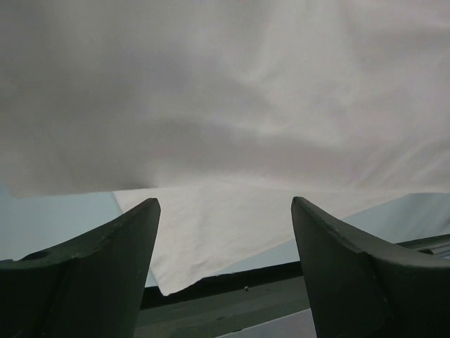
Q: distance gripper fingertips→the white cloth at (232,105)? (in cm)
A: 6.0
